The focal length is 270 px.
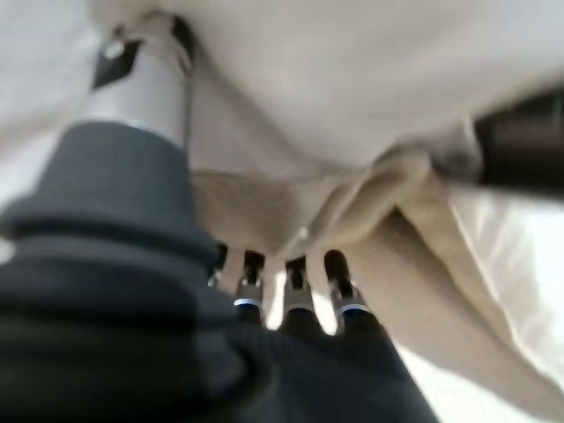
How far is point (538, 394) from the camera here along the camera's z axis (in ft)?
0.835

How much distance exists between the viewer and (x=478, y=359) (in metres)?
0.241

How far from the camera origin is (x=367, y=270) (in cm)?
24.6

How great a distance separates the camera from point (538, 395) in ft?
0.835

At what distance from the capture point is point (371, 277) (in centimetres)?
24.6

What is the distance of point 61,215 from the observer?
0.050m

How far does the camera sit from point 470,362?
0.243m

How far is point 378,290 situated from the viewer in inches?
9.73
